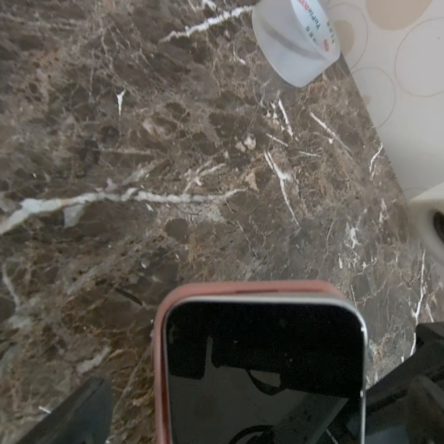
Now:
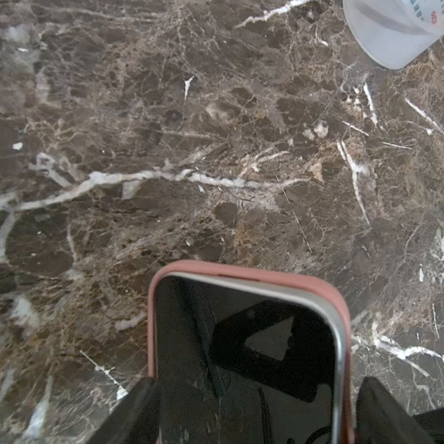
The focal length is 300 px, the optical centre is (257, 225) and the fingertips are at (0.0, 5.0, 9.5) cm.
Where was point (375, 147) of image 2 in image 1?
[294, 156]
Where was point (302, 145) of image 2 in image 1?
[236, 158]
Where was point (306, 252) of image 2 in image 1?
[252, 257]
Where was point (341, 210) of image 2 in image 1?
[275, 214]
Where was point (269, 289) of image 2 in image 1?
[293, 297]
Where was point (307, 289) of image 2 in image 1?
[320, 290]
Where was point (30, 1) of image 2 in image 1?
out of view
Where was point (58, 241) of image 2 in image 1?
out of view
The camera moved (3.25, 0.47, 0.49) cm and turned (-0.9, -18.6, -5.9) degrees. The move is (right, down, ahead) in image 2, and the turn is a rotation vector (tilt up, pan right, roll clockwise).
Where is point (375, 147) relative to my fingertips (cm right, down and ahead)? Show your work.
In image 1: (294, 156)
Lens distortion: small
With the camera's turn undone = (294, 156) rotated by (0.9, 18.6, 5.9) degrees = (409, 153)
Shift in x = 409 - 375 = 34 px
Pixels from centre = 409 - 257 = 152 px
Depth = (focal length · move right - pixels from centre · move ahead) / shift = (300 · 3.25 - 152 · 0.49) / 34 = (975 - 74.48) / 34 = 900.52 / 34 = 26.5 cm
Right of the camera ≈ 10.4 cm
Down from the camera ≈ -6.4 cm
From the fingertips = (right, down, depth) - fingertips = (10.4, -6.4, 26.5) - (0.0, 5.0, 9.5) = (10.4, -11.4, 17.0) cm
Between the fingers? no
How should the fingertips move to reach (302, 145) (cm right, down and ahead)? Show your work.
In image 1: (236, 158)
Lens distortion: small
With the camera's turn undone = (236, 158) rotated by (0.9, 18.6, 5.9) degrees = (343, 154)
Shift in x = 343 - 302 = 41 px
Pixels from centre = 343 - 257 = 86 px
Depth = (focal length · move right - pixels from centre · move ahead) / shift = (300 · 3.25 - 86 · 0.49) / 41 = (975 - 42.14) / 41 = 932.86 / 41 = 22.8 cm
Right of the camera ≈ 3.4 cm
Down from the camera ≈ -5.6 cm
From the fingertips = (right, down, depth) - fingertips = (3.4, -5.6, 22.8) - (0.0, 5.0, 9.5) = (3.4, -10.6, 13.3) cm
Between the fingers? no
